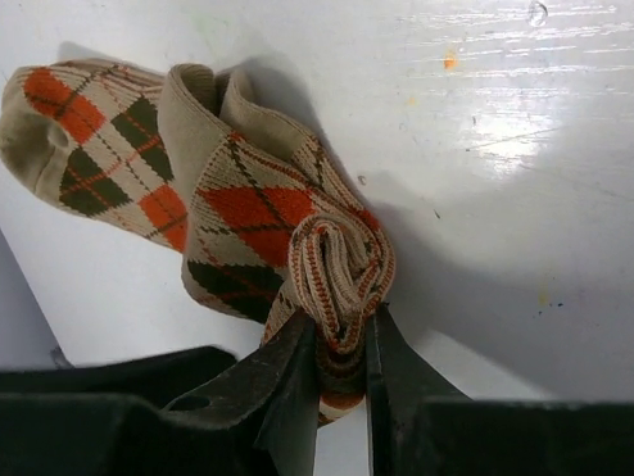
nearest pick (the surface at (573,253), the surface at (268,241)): the surface at (573,253)
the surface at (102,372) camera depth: 17.7 cm
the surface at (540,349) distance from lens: 12.1 cm
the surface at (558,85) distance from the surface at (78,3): 19.9 cm
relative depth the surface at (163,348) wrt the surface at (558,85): 23.9 cm
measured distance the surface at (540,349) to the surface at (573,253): 2.9 cm
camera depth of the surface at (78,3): 21.5 cm
